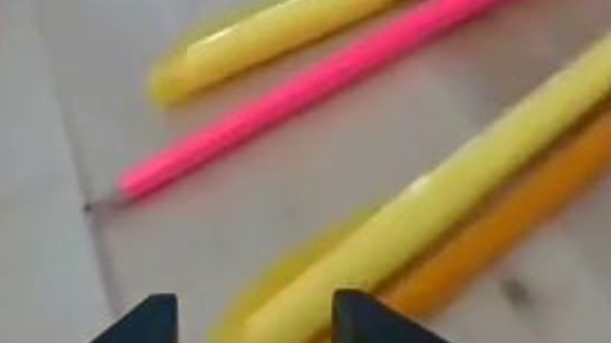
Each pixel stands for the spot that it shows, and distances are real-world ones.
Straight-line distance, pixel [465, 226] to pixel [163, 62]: 8.9 centimeters.
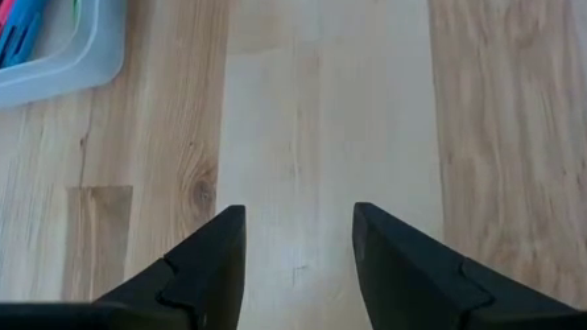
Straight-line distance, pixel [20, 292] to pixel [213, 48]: 15.2 centimeters.
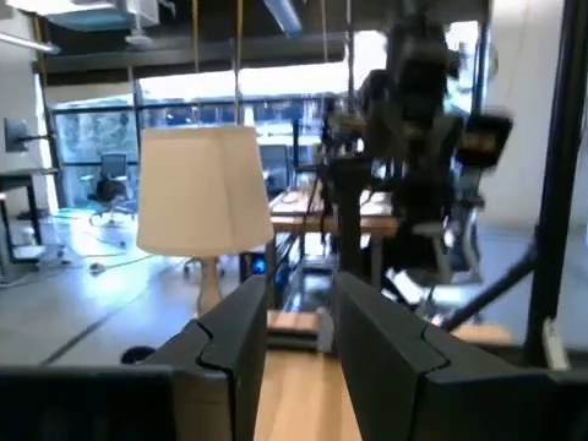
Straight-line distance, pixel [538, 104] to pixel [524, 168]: 59.5 centimeters.
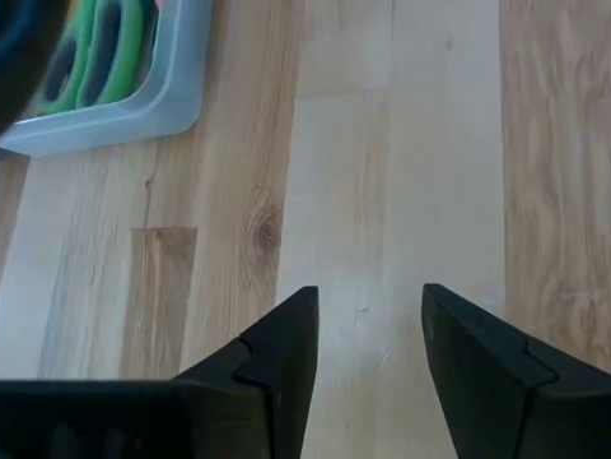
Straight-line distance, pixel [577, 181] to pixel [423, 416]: 9.6 centimeters.
